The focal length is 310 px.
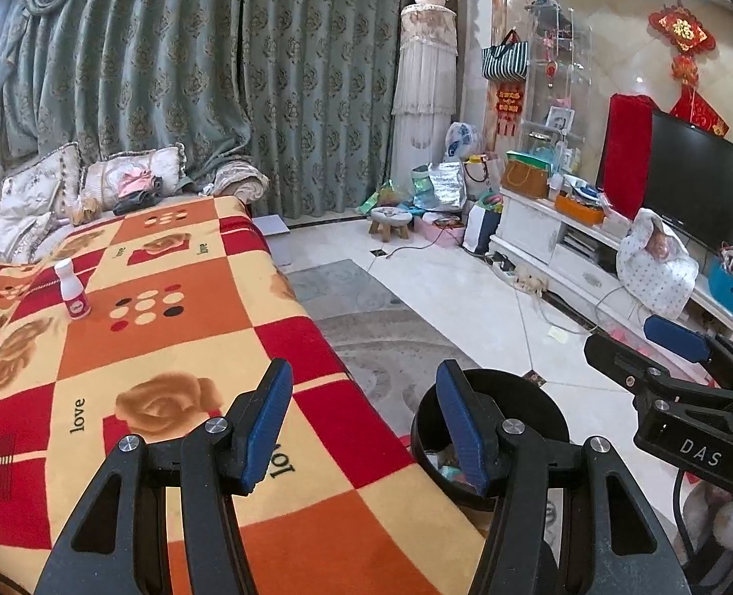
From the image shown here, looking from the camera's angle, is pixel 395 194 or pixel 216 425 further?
pixel 395 194

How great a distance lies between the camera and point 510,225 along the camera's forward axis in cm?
162.5

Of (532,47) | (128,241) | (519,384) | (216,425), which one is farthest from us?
(532,47)

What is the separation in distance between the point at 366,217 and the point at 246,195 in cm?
120.0

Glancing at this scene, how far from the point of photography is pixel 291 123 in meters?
1.83

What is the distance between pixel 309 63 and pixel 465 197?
55.75 inches

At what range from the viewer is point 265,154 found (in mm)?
1840

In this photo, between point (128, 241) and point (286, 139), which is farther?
point (286, 139)

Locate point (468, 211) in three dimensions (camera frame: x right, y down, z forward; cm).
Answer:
(67.5, -56.6, 194.7)

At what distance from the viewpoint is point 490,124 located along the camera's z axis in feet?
6.08

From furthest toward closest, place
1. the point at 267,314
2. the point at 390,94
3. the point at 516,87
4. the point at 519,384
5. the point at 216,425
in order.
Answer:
1. the point at 390,94
2. the point at 516,87
3. the point at 267,314
4. the point at 519,384
5. the point at 216,425

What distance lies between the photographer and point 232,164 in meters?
1.46

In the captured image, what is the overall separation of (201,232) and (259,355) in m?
0.49

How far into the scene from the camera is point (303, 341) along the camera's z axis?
405 millimetres

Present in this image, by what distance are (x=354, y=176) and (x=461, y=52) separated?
1.39 m

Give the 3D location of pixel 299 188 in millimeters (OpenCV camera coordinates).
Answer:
(-475, -780, 2103)

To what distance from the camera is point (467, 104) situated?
1999 millimetres

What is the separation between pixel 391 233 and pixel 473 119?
1134 mm

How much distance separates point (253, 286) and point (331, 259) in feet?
3.91

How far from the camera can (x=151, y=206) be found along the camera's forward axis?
1.12m

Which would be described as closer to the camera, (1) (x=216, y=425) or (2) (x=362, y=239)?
(1) (x=216, y=425)

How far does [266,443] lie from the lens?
0.08m

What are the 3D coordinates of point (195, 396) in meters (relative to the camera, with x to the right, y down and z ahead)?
(-0.195, 0.114, 0.306)
